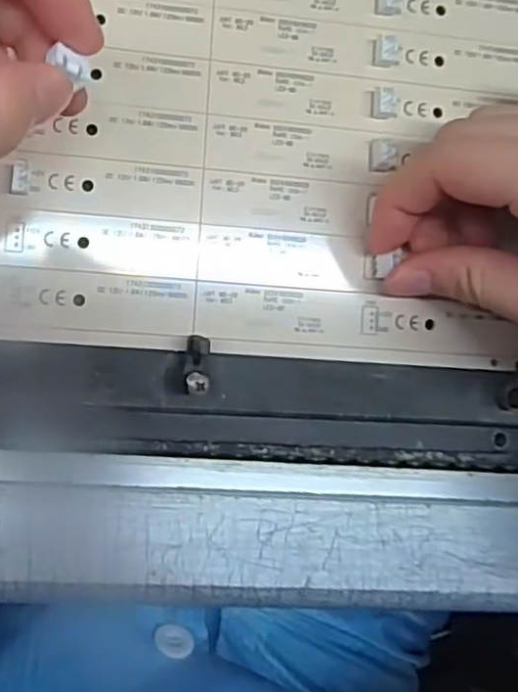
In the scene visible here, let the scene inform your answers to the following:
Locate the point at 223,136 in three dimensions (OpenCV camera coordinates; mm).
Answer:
(-14, -77, 232)

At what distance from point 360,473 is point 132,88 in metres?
0.158

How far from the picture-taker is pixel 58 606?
334mm

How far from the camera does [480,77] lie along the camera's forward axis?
265 millimetres

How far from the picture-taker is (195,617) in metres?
0.376

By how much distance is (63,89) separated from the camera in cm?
14.7

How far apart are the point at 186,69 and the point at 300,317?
0.325 ft

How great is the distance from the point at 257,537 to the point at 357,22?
0.624ft

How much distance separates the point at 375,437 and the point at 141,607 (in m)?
0.189

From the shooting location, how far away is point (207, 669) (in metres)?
0.349

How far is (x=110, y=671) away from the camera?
0.322 m

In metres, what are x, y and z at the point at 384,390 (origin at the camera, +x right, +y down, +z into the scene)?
(0.042, 0.013, 0.260)

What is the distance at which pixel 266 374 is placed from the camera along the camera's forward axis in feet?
0.801

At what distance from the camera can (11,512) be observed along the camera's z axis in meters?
0.209

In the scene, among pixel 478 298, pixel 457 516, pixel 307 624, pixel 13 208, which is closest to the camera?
pixel 13 208

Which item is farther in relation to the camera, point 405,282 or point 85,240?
point 405,282

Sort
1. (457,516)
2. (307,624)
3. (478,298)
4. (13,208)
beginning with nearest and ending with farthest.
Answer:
(13,208) < (478,298) < (457,516) < (307,624)

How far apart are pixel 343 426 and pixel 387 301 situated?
5.0 cm

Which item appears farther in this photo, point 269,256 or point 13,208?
point 269,256

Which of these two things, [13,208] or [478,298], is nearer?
[13,208]

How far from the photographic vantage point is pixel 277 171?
0.240m

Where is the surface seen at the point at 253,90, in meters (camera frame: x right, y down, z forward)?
(-0.003, -0.095, 0.235)

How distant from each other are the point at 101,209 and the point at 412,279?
111 mm
